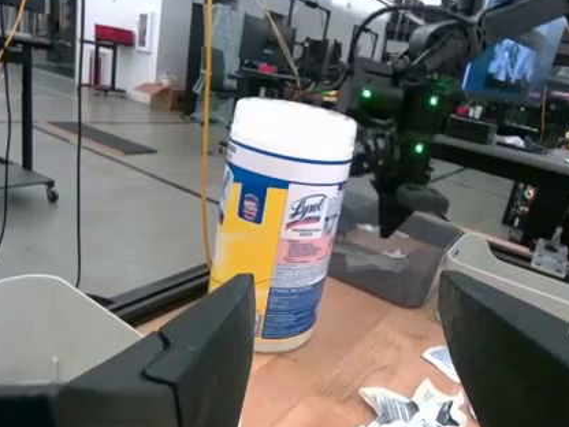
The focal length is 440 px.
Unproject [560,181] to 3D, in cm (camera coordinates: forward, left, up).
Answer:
(100.1, -64.4, 7.5)

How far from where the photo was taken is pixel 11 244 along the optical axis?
7.157ft

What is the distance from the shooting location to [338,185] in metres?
0.36

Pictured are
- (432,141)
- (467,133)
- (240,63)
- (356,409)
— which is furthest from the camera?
(240,63)

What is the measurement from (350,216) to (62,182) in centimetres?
297.3

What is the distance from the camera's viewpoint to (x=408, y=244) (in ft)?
1.72

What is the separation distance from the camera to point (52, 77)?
5.39 m

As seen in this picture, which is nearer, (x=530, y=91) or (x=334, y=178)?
(x=334, y=178)

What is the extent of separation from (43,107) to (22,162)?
78.34 inches

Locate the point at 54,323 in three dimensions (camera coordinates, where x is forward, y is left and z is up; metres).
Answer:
(0.314, 0.160, -0.077)

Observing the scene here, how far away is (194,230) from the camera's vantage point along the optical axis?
8.820ft

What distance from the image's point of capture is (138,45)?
5.50 metres

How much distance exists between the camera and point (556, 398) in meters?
0.06

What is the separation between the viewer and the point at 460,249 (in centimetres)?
55.6

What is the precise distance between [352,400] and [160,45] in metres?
5.77

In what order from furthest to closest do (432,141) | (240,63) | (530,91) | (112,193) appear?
(240,63)
(112,193)
(530,91)
(432,141)

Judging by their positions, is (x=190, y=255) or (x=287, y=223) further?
(x=190, y=255)

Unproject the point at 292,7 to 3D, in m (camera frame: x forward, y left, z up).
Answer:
(4.954, -0.088, 2.318)

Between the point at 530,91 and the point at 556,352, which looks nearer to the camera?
the point at 556,352

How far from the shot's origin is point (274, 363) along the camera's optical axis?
1.268 feet

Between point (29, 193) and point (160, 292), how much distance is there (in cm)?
275.7

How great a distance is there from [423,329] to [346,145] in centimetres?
24.2

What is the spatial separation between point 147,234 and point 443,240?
7.165ft
